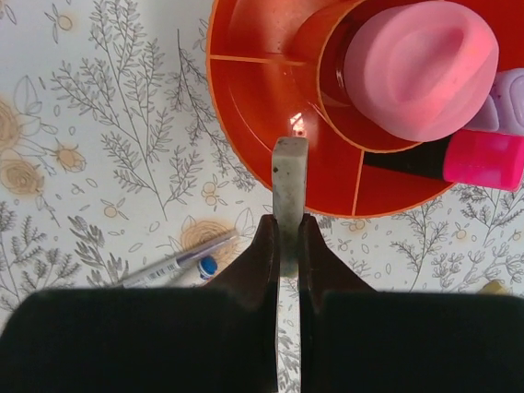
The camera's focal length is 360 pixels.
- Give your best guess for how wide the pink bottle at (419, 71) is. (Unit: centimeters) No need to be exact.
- 4 cm.
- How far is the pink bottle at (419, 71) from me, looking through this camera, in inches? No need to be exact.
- 4 in.
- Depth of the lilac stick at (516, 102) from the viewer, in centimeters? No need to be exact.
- 12 cm.
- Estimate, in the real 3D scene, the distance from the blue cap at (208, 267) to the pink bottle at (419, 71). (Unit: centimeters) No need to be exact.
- 24 cm.
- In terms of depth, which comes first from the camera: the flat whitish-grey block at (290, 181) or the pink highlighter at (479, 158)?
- The flat whitish-grey block.
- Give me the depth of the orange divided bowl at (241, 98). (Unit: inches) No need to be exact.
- 9 in.
